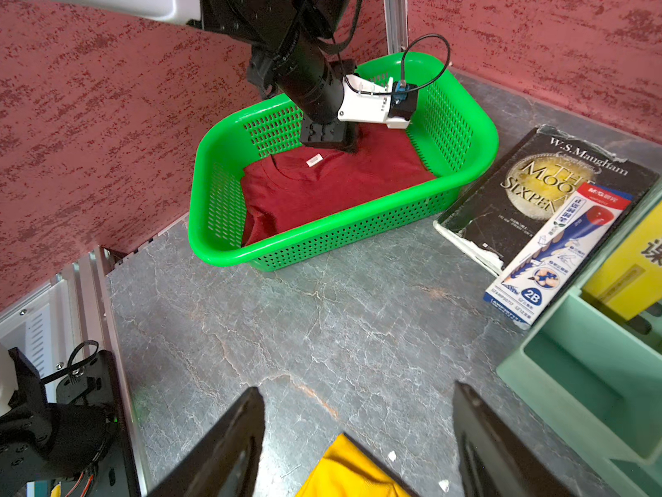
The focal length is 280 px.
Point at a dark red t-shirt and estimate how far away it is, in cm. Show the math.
Position in the image: (293, 194)
Opposite edges: (246, 205), (412, 145)
Size in pixels = √((412 - 246)² + (205 - 145)²) = 177 px
Real size ≈ 27.0 cm
Depth = focal length · real size / size in pixels = 280 · 27.0 / 177 = 42.7 cm
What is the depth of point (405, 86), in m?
0.324
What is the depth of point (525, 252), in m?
0.300
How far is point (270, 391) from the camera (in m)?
0.317
